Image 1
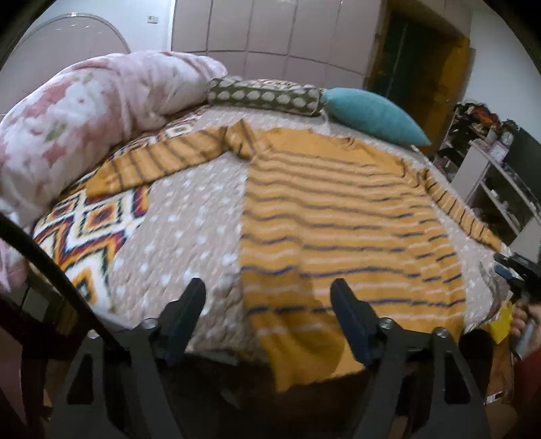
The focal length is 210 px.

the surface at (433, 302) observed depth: 20 cm.
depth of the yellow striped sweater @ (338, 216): 30 cm.
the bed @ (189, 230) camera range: 25 cm.
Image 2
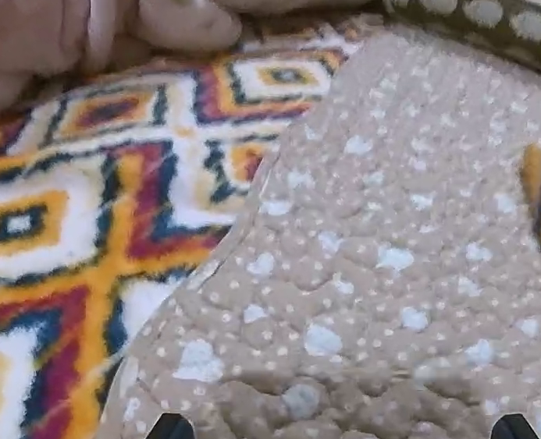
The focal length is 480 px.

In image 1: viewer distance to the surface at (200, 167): 36 cm.
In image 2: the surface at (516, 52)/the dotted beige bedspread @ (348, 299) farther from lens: The surface at (516, 52).
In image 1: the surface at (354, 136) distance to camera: 60 cm.
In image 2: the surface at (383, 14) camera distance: 57 cm.
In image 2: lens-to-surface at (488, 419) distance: 15 cm.
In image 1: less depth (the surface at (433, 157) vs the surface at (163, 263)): The surface at (163, 263).
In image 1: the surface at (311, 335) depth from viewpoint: 18 cm.
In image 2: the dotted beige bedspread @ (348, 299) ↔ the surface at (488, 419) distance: 7 cm.
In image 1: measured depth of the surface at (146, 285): 19 cm.
